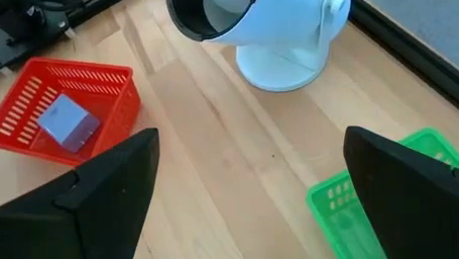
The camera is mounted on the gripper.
With a reach of 0.3 m from the fingertips, would the gripper be unable to touch the green basket at x=353, y=227 without moving the arm? Answer: no
Horizontally in the frame, is the hand to the right or left of the lavender block at x=65, y=124? Answer: right
On screen, is the green basket at x=353, y=227 positioned down or up compared with the lavender block at x=65, y=124? Answer: down
If the gripper were moved 0.3 m forward, would its fingertips pass beyond the lavender block at x=65, y=124? Answer: yes
